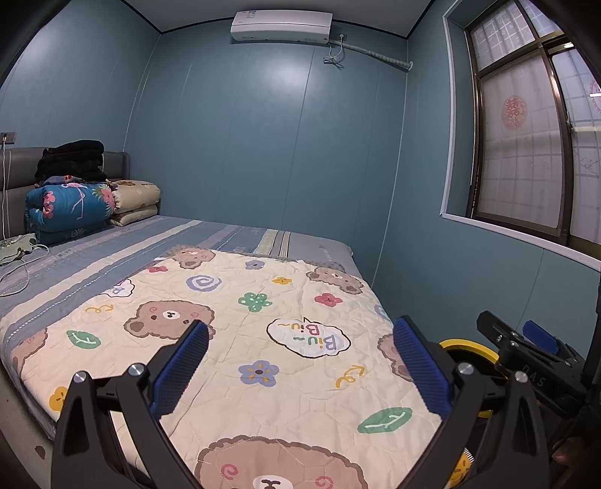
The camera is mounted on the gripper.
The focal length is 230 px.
Let me know the depth of pixel (246, 91). (in metres) Leave out the unit.
1.61

How far off is pixel (362, 448) from whoever took this picture? (in metres) Leave out the unit.
0.24

What is the direct line distance between pixel (413, 145) and pixel (246, 91)? (in metres) Leave out the unit.
1.45

